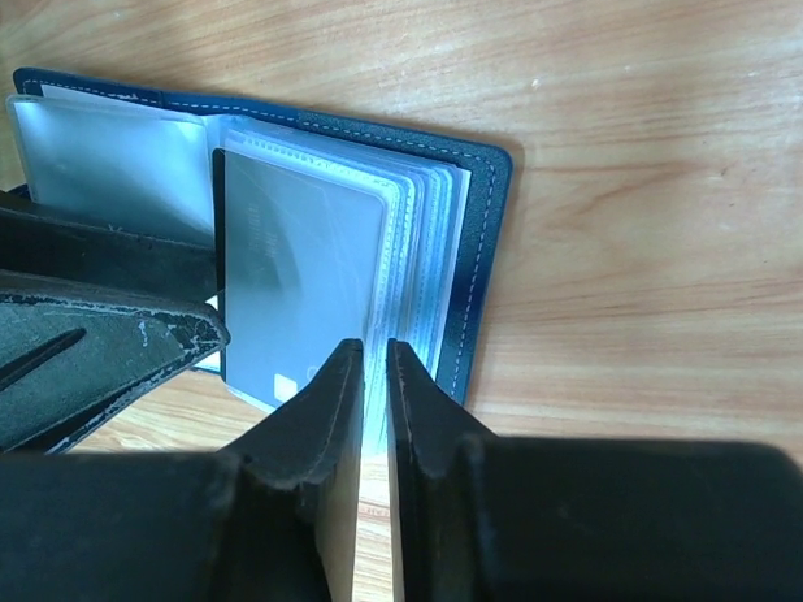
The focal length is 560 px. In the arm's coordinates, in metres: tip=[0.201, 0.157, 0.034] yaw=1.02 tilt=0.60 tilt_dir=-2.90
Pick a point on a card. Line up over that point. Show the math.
Card: at (296, 277)
Going straight down, the gripper lands at: (390, 312)
Gap right in the picture ≈ -0.023 m
Gap up in the picture ≈ 0.014 m
Picture right, in the arm's axes = (cos(yaw), sin(yaw)) = (cos(1.02), sin(1.02)) = (0.523, 0.852)
Picture up, in the arm's axes = (-sin(yaw), cos(yaw)) = (-0.852, 0.523)
Move = gap right × picture right + gap up × picture up = -0.023 × (0.523, 0.852) + 0.014 × (-0.852, 0.523) = (-0.024, -0.012) m
New position = tip + move = (0.201, 0.157) + (-0.024, -0.012) = (0.177, 0.145) m
Distance to move = √((-0.024)² + (-0.012)²) = 0.027 m
Already lined up (within 0.02 m)? 0.027 ≥ 0.02, so no
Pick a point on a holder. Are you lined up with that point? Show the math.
Holder: at (485, 238)
Going straight down, the gripper lands at: (390, 312)
Gap right in the picture ≈ 0.027 m
Gap up in the picture ≈ 0.030 m
Picture right, in the arm's axes = (cos(yaw), sin(yaw)) = (cos(1.02), sin(1.02)) = (0.523, 0.852)
Picture up, in the arm's axes = (-sin(yaw), cos(yaw)) = (-0.852, 0.523)
Move = gap right × picture right + gap up × picture up = 0.027 × (0.523, 0.852) + 0.030 × (-0.852, 0.523) = (-0.011, 0.039) m
New position = tip + move = (0.201, 0.157) + (-0.011, 0.039) = (0.190, 0.196) m
Distance to move = √((-0.011)² + 0.039²) = 0.041 m
Lined up (within 0.02 m)? 0.041 ≥ 0.02, so no
